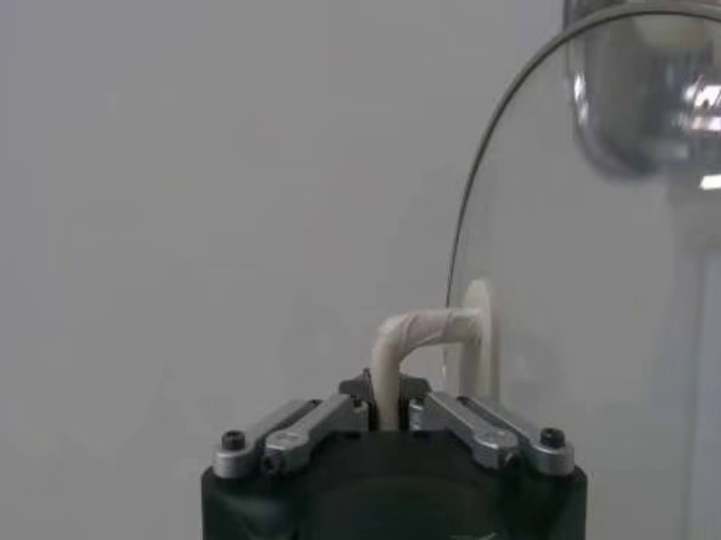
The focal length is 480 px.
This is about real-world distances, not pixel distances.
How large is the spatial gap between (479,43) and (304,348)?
1.290ft

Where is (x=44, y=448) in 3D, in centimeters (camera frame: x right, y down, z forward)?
(-36.4, 20.5, 54.4)

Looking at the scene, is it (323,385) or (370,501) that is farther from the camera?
(323,385)

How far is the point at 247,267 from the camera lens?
21.37 inches

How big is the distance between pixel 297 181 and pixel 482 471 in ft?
1.441

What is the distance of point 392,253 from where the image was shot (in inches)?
21.40

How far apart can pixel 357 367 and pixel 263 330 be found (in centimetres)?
11.4

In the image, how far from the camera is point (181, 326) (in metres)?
0.544

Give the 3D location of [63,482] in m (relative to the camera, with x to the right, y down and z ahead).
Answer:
(-0.343, 0.245, 0.547)

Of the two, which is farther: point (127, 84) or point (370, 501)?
point (127, 84)

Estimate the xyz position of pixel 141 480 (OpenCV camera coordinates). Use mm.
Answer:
(-253, 243, 549)

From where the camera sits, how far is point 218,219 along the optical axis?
0.540 m

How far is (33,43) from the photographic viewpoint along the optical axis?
0.520 meters

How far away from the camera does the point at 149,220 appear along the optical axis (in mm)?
535

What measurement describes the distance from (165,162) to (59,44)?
17.1 centimetres

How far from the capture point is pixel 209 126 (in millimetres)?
535

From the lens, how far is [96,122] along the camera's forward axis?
0.524m

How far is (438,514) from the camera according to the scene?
12.8cm

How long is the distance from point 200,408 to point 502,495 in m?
0.477

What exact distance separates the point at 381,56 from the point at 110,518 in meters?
0.612
